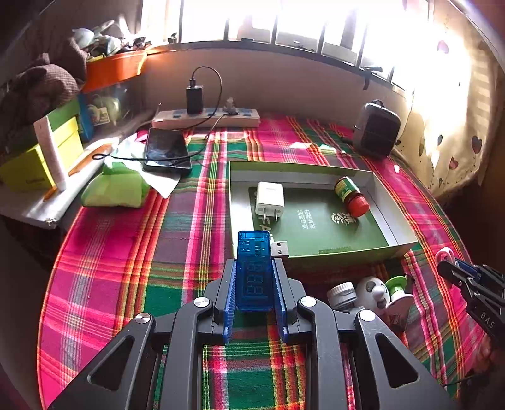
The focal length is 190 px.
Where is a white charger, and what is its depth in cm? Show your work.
Location: (269, 199)
Edges: (256, 201), (284, 204)
Span in pixels = √((284 - 256)² + (204 - 201)²) = 28 px
Actual span ≈ 3.3 cm
Distance = focal length · actual span / span in pixels = 190 · 3.3 / 28 = 22.4 cm
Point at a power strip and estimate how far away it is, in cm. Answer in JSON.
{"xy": [206, 118], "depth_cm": 39.3}
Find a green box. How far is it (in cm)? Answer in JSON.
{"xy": [315, 255], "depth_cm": 16.0}
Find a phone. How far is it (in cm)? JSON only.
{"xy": [167, 151], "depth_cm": 28.3}
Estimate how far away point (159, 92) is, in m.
0.47
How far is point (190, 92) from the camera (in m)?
0.36
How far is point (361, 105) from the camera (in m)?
0.50
